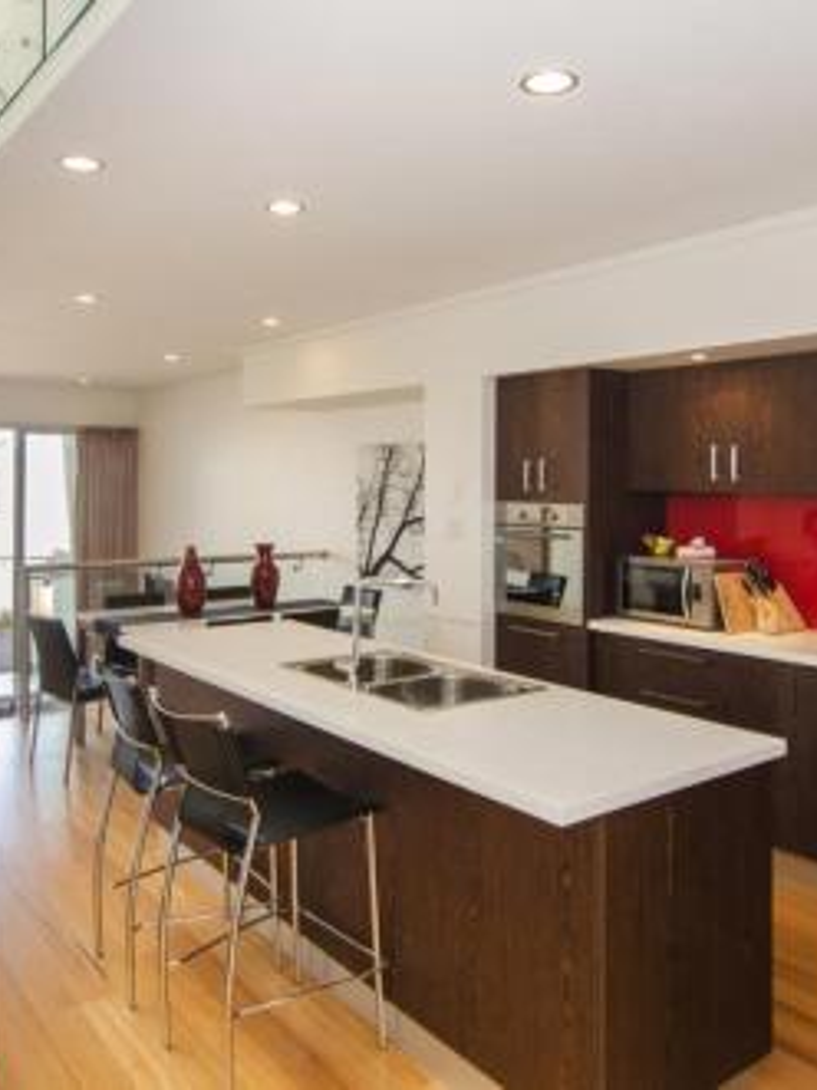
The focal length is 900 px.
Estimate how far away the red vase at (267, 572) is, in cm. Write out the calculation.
Opposite edges: (265, 542), (265, 611)
Actual span ≈ 33.7 cm
Span in pixels = 611 − 542 = 69 px
Depth = focal length × actual span / span in pixels = 900 × 33.7 / 69 = 439.6 cm
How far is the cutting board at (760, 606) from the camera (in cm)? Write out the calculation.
Opposite edges: (719, 613), (802, 615)
Actual span ≈ 36.4 cm
Span in pixels = √((802 − 719)² + (615 − 613)²) = 83 px
Depth = focal length × actual span / span in pixels = 900 × 36.4 / 83 = 394.7 cm
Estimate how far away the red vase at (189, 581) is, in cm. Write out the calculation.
Opposite edges: (191, 544), (191, 618)
Actual span ≈ 35.0 cm
Span in pixels = 618 − 544 = 74 px
Depth = focal length × actual span / span in pixels = 900 × 35.0 / 74 = 425.7 cm
